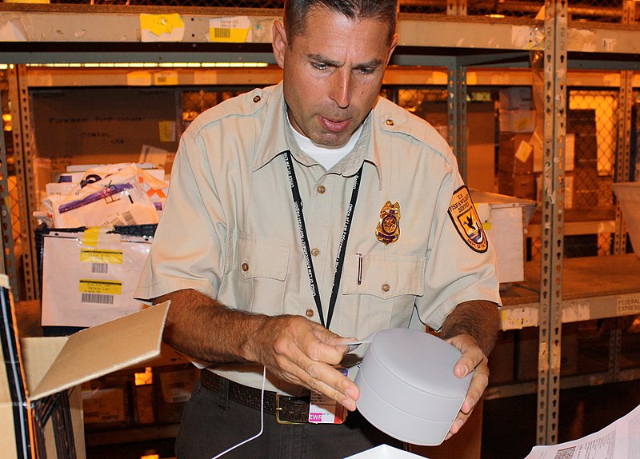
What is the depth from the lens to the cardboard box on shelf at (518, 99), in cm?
356.8
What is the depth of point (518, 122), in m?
3.621
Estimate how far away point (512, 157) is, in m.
3.641
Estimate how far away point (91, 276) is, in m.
1.557
